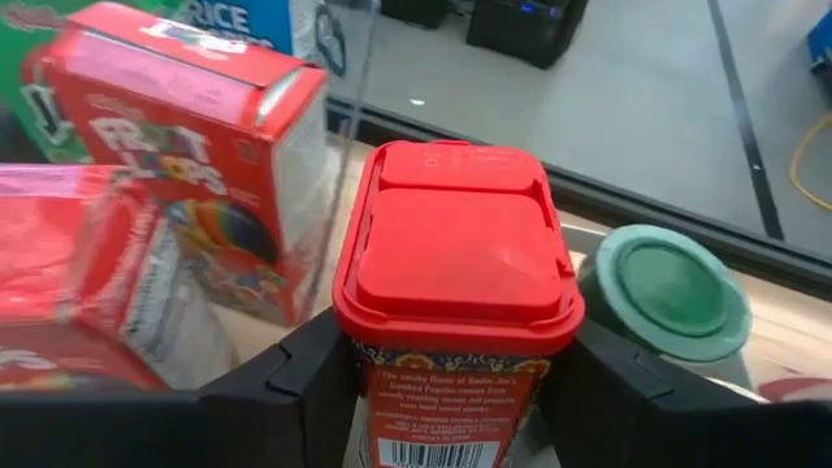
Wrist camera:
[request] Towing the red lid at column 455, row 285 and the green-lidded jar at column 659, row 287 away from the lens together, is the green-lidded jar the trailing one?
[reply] no
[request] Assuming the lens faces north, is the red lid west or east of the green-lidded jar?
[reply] west
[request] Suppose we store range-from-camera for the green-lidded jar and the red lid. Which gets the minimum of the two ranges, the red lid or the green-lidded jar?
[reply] the red lid
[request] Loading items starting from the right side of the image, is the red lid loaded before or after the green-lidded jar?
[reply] after
